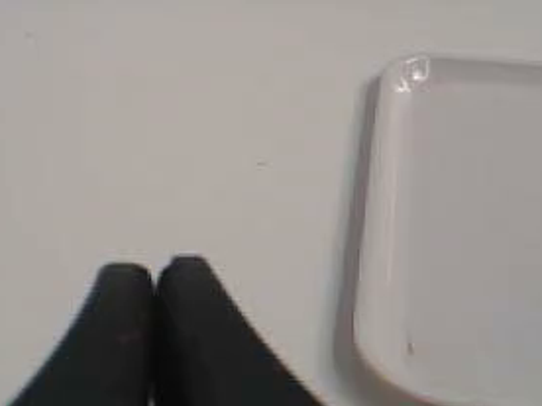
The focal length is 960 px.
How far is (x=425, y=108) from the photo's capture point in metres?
0.534

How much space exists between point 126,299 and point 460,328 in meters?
0.301

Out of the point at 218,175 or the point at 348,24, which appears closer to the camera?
the point at 218,175

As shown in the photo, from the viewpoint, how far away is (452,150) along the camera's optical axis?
1.644 ft

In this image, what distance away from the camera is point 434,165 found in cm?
49.0

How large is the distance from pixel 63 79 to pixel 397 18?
217 mm

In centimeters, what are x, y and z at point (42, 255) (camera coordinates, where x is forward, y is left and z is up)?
(42.7, 10.2, -2.4)

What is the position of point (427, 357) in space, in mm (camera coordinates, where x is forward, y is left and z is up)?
(388, -58, -58)

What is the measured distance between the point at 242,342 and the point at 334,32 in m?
0.520

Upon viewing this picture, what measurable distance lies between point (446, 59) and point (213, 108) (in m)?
0.138

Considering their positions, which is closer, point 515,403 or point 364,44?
point 515,403

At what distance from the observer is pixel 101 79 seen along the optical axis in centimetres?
55.5

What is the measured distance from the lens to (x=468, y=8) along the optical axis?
63.8 cm

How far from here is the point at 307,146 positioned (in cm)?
50.3

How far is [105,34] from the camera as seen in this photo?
23.67 inches

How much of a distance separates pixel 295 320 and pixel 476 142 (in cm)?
16.2

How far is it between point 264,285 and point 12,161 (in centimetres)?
15.6

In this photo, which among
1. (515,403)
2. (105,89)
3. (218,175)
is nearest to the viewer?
(515,403)

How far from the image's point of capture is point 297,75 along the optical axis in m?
0.564

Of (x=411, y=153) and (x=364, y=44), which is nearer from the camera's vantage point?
(x=411, y=153)

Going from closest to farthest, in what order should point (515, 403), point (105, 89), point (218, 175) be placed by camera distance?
1. point (515, 403)
2. point (218, 175)
3. point (105, 89)

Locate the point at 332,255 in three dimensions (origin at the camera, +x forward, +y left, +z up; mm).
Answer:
(434, -26, -23)

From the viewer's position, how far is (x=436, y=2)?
643 millimetres
